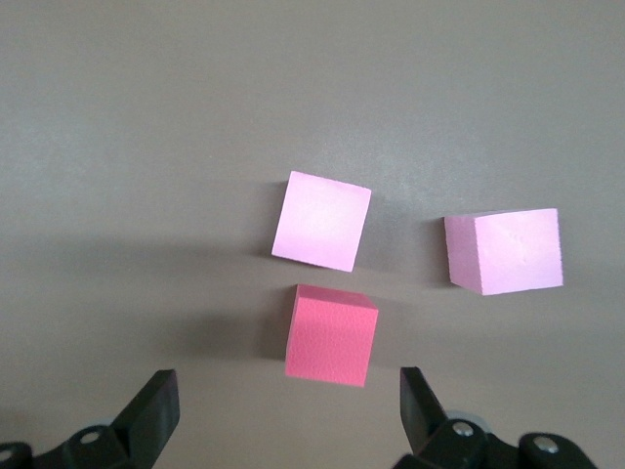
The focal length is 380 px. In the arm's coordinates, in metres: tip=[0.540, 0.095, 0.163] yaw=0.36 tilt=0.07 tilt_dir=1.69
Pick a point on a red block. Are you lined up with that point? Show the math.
Red block: pixel (332, 335)
Where the gripper would land: (295, 312)
Offset right in the picture ≈ 0.026 m
Offset up in the picture ≈ -0.016 m
Picture right, in the arm's axes = (cos(yaw), sin(yaw)) = (cos(0.36), sin(0.36)) = (0.936, 0.352)
Picture up, in the arm's axes = (-sin(yaw), cos(yaw)) = (-0.352, 0.936)
Move = offset right × picture right + offset up × picture up = 0.026 × (0.936, 0.352) + (-0.016) × (-0.352, 0.936) = (0.030, -0.006) m
Target = tip + move = (0.540, 0.095) + (0.030, -0.006) = (0.570, 0.089) m
Length of the move = √(0.030² + (-0.006)²) = 0.031 m
Lined up (within 0.02 m)? 0.031 ≥ 0.02, so no
